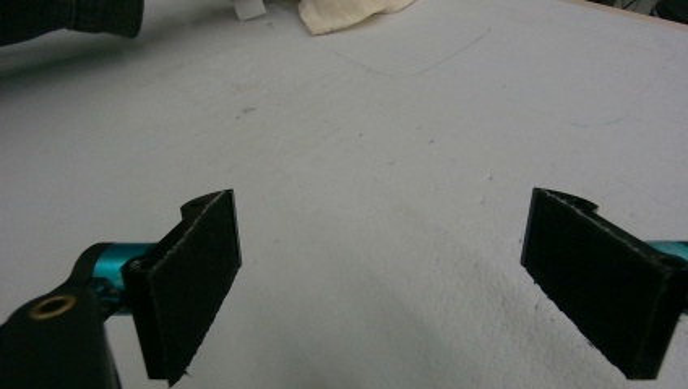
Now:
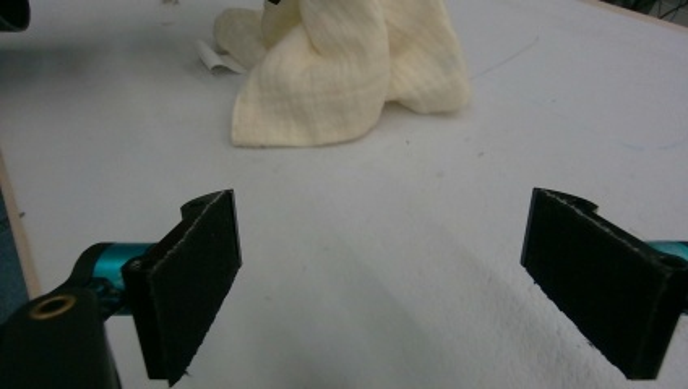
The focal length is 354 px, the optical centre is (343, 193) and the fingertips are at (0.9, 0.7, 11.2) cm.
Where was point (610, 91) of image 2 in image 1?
[559, 74]
